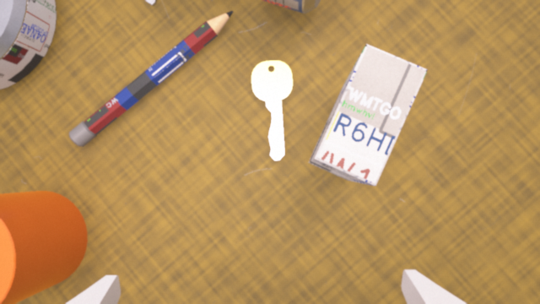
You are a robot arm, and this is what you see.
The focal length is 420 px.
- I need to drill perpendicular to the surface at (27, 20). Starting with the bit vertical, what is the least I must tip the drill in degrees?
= 88
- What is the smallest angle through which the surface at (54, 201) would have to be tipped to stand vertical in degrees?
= 0
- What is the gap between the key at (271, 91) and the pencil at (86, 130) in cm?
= 3
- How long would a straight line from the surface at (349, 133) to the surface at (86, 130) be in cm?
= 15
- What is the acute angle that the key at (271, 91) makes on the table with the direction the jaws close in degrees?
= 87
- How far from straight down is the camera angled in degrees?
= 4
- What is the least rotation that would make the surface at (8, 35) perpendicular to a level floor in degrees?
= 45
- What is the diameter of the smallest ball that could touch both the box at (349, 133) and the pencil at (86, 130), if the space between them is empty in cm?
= 7
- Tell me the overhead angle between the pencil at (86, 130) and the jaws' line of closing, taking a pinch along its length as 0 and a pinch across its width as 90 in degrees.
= 38
